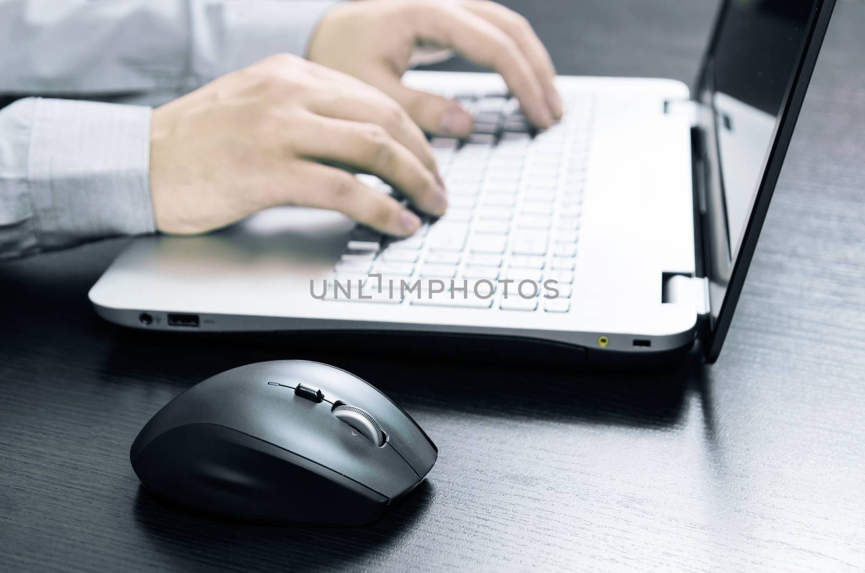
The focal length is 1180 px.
Estimate how far point (217, 225) lies from the white laptop keyboard at (487, 218) in the physical scene. I need it in millimeters. Roughly is fine. Reply in plain English. Around 128 millimetres, point to point.
Compute the depth of the black mouse at (285, 446) in camera coordinates. I need it in millimeters. Roughly is fine. Reply in plain English. I'd estimate 415 millimetres.
What distance separates point (453, 470) from the camera, in millimeters? Roughly is fine. Reply in plain English. Approximately 454 millimetres.
Depth-wise, the white laptop keyboard at (487, 218) or point (668, 434): which comes first? Reply in plain English. Point (668, 434) is nearer the lens.
